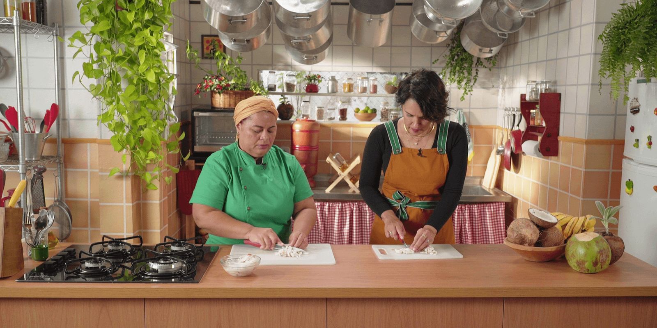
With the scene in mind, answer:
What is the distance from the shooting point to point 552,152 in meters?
3.54

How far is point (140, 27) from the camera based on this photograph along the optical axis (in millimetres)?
2928

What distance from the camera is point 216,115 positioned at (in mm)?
4125

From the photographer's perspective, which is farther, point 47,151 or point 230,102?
point 230,102

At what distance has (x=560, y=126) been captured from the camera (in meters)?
3.51

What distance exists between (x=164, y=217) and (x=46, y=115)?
0.98m

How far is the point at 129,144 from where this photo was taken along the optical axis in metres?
3.09

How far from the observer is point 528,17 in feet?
10.9

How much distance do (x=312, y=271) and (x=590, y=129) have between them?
6.94 feet

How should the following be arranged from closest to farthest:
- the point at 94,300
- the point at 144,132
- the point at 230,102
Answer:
the point at 94,300 < the point at 144,132 < the point at 230,102

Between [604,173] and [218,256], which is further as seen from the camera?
[604,173]

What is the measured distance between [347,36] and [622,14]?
2515 mm

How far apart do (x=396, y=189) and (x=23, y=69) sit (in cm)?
228

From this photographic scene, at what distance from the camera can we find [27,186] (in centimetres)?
301

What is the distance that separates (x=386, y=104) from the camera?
4.56 meters

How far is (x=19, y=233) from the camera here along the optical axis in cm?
183

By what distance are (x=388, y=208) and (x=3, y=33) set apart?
8.11 feet

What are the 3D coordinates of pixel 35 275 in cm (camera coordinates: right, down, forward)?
(-98, 37, 182)

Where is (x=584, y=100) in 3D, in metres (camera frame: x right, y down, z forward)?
(1.51, -0.37, 3.20)

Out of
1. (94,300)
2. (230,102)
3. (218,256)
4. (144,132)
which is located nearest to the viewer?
(94,300)

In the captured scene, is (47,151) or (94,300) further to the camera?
(47,151)

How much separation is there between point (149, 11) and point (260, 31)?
0.97m

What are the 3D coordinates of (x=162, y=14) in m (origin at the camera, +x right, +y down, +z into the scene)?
(-0.91, -0.82, 2.97)
